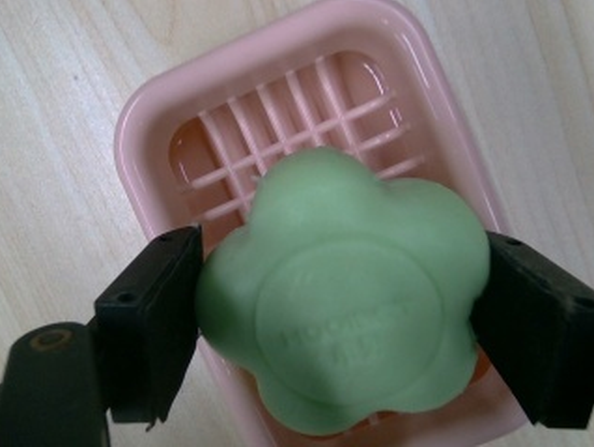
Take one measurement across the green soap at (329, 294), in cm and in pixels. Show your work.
Physical span ≈ 5.3 cm
Endpoints: (211, 254), (473, 343)
Span in the image = √((473 − 211)² + (343 − 254)²) = 277 px
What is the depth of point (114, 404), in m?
0.070
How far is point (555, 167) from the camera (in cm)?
12.9
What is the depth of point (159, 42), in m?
0.128
